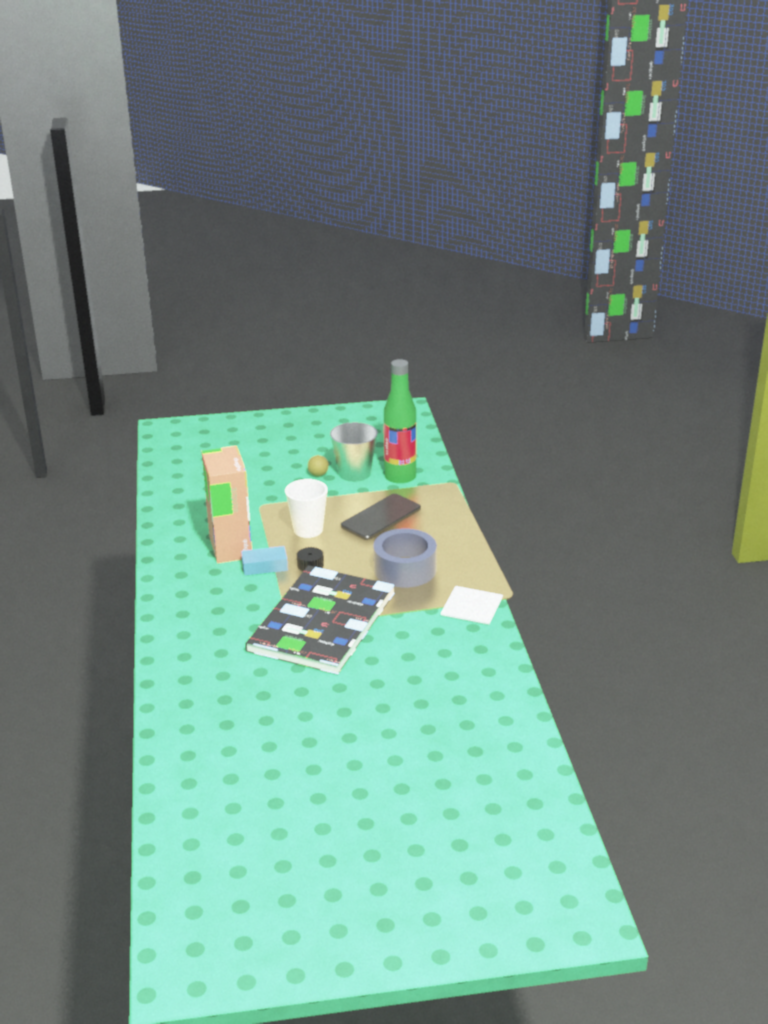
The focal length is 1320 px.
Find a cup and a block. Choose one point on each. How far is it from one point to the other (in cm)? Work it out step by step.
Cup: at (307, 506), depth ~ 224.9 cm
Block: at (264, 560), depth ~ 219.0 cm
Gap across the image ~ 11.2 cm
Depth gap = 224.9 - 219.0 = 5.9 cm
Total distance = sqrt(gap across the image**2 + depth gap**2) = sqrt(11.2**2 + 5.9**2) = 12.7 cm
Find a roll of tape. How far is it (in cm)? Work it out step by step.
Location: (405, 567)
Opposite edges: (374, 558), (436, 558)
Apparent span = 436 - 374 = 62 px
Real span ~ 10.1 cm
Depth = focal length * real span / apparent span = 1320 * 10.1 / 62 = 215.0 cm
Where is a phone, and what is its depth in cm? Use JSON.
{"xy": [380, 516], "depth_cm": 233.3}
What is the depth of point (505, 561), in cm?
363.0
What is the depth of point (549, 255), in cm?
542.4
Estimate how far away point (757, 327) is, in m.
4.955
